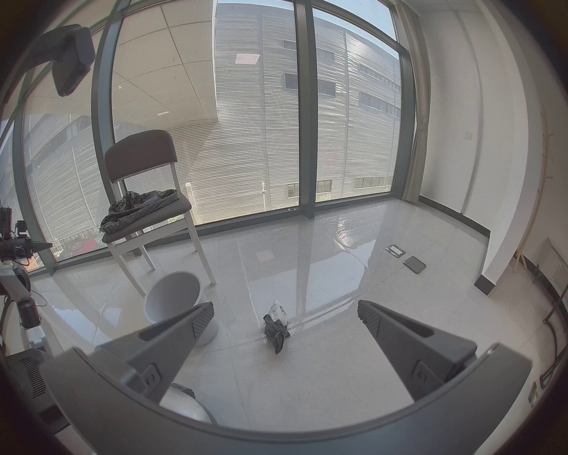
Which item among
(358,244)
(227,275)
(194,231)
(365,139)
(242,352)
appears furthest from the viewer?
(365,139)

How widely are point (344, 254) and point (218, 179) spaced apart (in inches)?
40.85

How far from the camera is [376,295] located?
64.4cm

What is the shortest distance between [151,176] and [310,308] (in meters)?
1.301

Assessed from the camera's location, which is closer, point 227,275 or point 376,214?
point 227,275

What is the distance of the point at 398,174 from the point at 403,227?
3.383ft

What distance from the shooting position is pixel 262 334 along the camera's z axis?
52.9 cm

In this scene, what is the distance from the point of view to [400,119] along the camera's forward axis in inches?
55.39

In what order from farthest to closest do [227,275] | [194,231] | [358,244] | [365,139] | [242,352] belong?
[365,139] > [358,244] > [227,275] > [194,231] > [242,352]

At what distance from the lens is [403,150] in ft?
5.073

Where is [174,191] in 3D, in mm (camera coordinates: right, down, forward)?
(-481, -160, 582)

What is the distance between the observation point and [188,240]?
109.4cm

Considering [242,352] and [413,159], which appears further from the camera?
[413,159]

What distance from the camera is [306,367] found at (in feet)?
1.354

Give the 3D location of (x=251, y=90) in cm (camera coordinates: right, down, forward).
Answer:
(-22.9, -98.2, 86.2)

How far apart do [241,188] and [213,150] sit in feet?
1.175

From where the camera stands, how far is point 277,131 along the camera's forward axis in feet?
3.529

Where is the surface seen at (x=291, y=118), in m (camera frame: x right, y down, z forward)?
(0.068, -0.863, 1.065)

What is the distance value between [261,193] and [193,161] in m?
0.588

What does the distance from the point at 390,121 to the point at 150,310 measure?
8.360 feet

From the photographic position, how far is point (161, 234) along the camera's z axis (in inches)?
19.65

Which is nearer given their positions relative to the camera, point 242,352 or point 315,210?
point 242,352

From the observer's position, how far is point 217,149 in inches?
38.59
